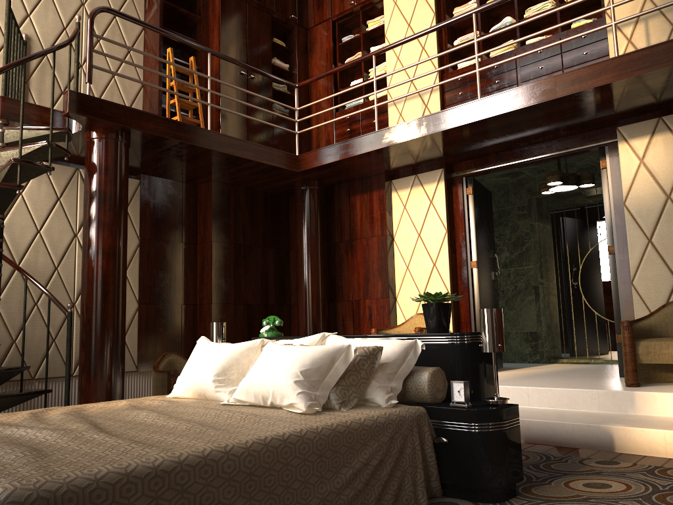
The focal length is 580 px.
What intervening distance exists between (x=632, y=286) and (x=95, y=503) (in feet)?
13.0

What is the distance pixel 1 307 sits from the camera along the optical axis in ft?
14.6

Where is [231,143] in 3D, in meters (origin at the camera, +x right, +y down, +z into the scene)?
(-0.90, -0.94, 5.00)

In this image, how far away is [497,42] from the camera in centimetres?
549

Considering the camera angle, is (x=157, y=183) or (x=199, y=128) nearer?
(x=199, y=128)

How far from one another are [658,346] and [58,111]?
445 centimetres

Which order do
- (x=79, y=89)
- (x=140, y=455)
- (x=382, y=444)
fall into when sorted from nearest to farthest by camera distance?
(x=140, y=455), (x=382, y=444), (x=79, y=89)

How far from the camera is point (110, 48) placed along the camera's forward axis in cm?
538

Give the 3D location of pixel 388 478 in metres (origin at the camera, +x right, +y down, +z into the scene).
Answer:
(0.19, 0.81, 2.10)

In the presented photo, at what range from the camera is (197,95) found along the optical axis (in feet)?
18.0

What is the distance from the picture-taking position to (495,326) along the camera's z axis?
2.40 m

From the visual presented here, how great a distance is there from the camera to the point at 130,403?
260 cm

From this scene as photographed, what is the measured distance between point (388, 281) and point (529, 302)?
1822 millimetres

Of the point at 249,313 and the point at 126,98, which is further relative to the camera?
the point at 249,313

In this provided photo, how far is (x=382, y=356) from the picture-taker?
8.29 ft

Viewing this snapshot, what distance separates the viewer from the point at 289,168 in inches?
216

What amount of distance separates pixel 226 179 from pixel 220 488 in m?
4.46

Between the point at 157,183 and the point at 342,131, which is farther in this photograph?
the point at 342,131

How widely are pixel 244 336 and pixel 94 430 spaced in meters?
4.07

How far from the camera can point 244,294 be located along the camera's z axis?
19.5 ft

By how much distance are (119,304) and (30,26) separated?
8.40 ft

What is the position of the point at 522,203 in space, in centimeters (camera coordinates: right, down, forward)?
(208, -55, 651)

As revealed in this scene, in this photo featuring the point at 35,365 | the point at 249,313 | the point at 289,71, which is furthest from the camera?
the point at 289,71
